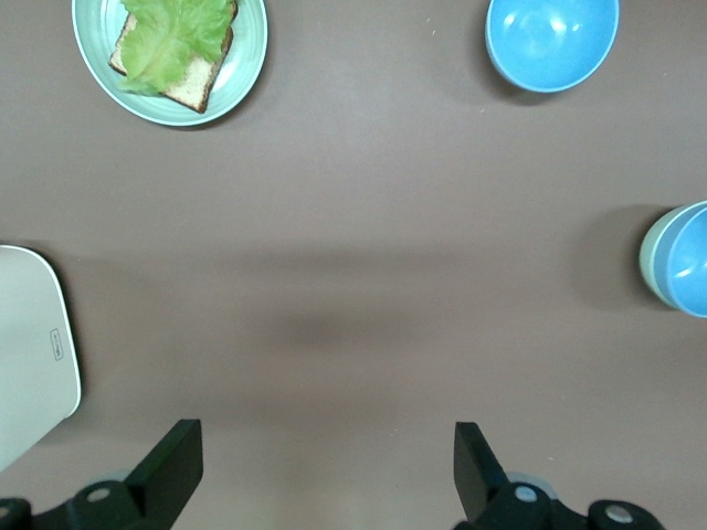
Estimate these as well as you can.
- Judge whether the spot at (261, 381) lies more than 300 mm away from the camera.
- yep
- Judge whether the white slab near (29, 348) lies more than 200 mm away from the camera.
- yep
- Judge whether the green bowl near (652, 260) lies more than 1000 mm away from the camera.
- nope
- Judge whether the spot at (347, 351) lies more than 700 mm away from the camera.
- nope
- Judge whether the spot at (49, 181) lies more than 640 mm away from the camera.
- nope
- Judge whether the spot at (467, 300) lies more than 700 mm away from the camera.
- nope
